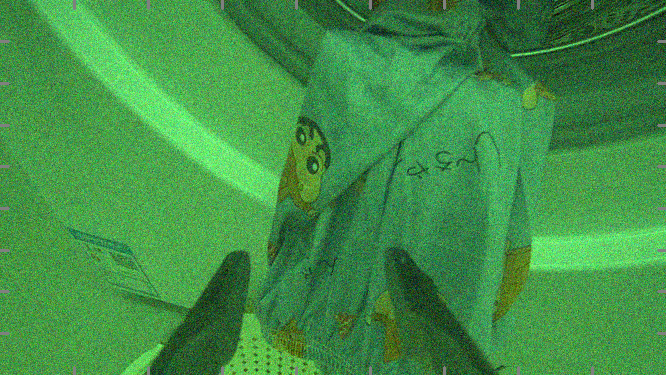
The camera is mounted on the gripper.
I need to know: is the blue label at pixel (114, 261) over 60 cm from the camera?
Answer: Nope.
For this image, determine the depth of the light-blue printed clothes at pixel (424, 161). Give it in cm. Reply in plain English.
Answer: Approximately 16.4 cm.
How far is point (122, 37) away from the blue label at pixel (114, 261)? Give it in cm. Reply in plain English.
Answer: Straight line: 23.1 cm.
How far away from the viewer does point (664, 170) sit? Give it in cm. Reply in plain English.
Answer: I'd estimate 18.3 cm.
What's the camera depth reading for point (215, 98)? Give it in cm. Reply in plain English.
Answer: Around 18.8 cm.
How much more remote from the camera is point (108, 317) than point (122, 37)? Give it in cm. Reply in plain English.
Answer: About 19.5 cm further away.
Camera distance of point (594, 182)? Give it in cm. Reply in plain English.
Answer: Roughly 19.3 cm.
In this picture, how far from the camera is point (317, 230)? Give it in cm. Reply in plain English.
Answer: That's 19.0 cm.
